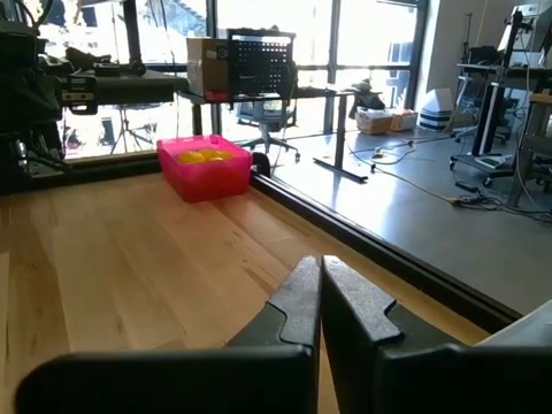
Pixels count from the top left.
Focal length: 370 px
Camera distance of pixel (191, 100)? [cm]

It's about 266.4 cm away.

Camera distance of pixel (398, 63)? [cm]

It's about 519.8 cm away.

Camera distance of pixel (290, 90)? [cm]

It's about 263.4 cm away.

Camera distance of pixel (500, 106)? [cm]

It's about 365.6 cm away.

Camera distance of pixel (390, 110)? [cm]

It's about 505.6 cm away.

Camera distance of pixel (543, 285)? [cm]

It's about 188.5 cm away.

